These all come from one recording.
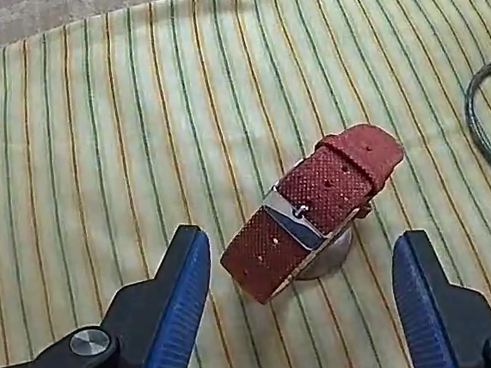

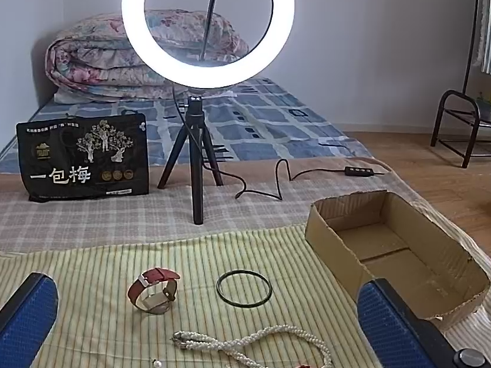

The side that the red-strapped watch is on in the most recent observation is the left.
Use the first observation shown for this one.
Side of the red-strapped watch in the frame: right.
